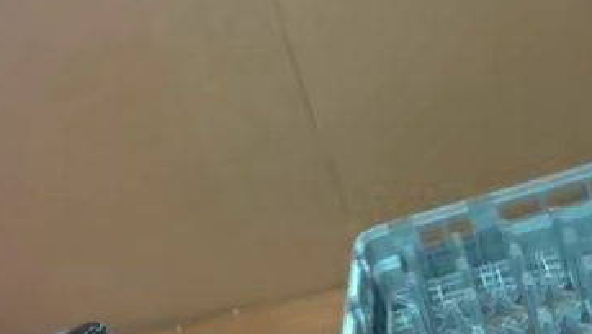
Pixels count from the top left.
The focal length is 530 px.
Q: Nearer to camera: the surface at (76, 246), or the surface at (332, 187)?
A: the surface at (332, 187)
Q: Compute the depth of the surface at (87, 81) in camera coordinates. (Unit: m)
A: 0.721 meters
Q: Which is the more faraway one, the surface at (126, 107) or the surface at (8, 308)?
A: the surface at (8, 308)
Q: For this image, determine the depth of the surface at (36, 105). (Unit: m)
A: 0.751 meters
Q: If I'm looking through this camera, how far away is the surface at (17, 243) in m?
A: 0.848 meters
